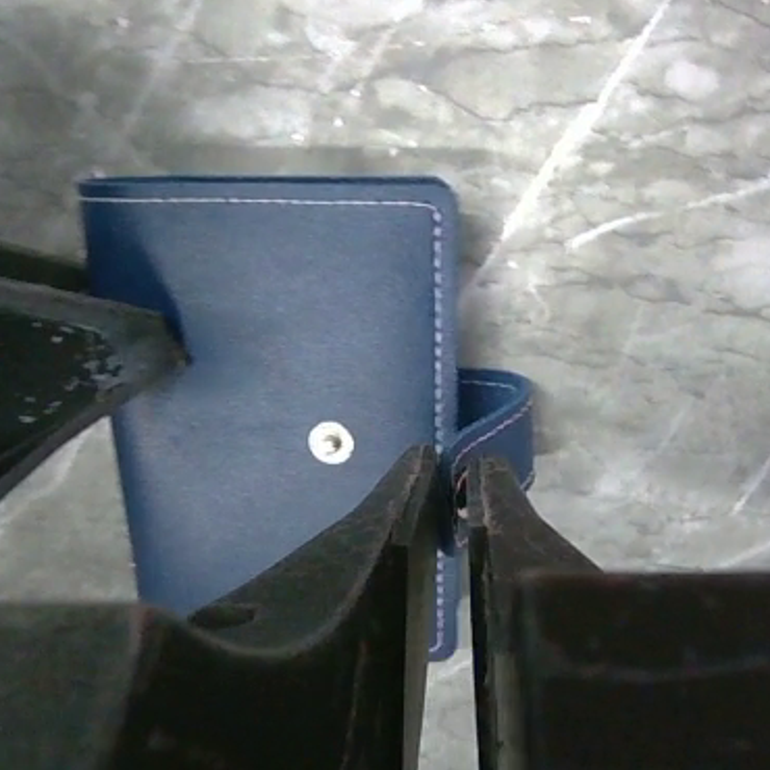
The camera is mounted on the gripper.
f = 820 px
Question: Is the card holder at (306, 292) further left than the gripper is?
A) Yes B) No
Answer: A

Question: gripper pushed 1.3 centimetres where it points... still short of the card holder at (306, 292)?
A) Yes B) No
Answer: A

